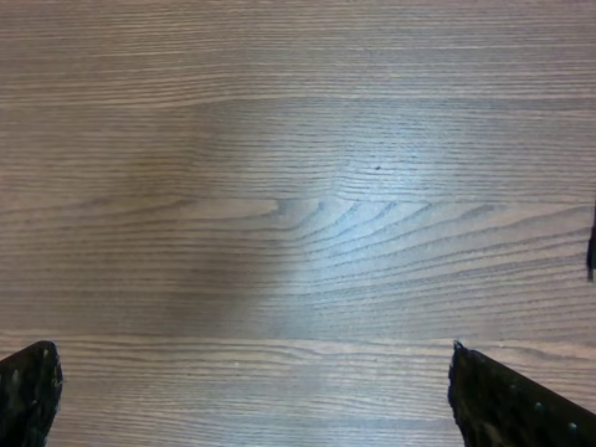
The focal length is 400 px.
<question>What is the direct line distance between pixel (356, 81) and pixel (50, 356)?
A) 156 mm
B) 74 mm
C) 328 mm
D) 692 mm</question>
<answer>C</answer>
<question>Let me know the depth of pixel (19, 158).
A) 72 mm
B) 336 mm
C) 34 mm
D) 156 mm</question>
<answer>B</answer>
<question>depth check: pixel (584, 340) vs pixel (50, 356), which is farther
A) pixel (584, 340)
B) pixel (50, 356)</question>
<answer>A</answer>
